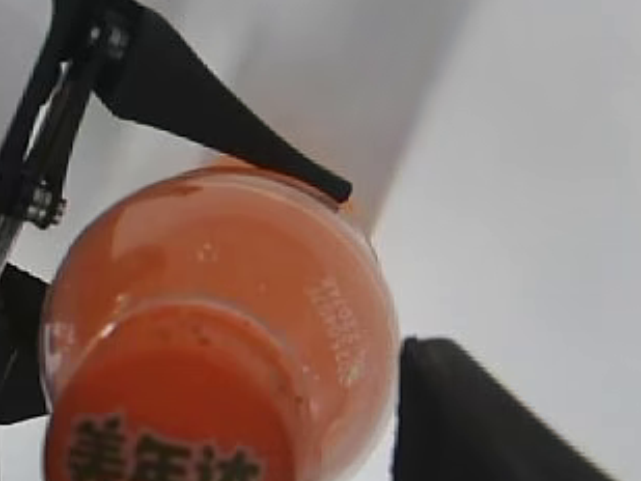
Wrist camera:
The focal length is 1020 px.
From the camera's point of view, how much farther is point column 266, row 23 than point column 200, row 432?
22.1 cm
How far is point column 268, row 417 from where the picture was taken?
11.2 cm
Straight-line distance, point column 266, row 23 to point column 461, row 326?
11.9 cm
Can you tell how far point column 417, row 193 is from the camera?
33.9 cm
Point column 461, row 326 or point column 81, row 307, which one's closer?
point column 81, row 307
